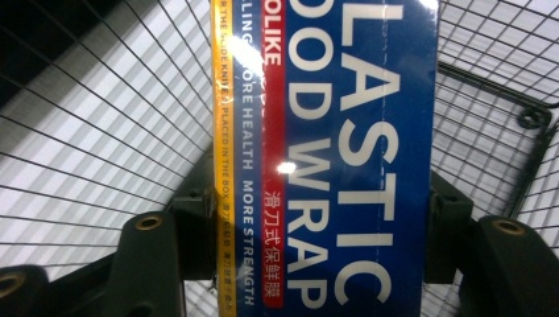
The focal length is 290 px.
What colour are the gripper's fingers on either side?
Black

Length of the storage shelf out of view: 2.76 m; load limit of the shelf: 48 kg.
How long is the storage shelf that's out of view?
The storage shelf is 2.76 m long.

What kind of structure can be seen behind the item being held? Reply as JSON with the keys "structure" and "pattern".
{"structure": "dark wire mesh", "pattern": "grid"}

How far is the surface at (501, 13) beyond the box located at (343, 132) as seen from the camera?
170 millimeters

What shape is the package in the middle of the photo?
A long rectangular box

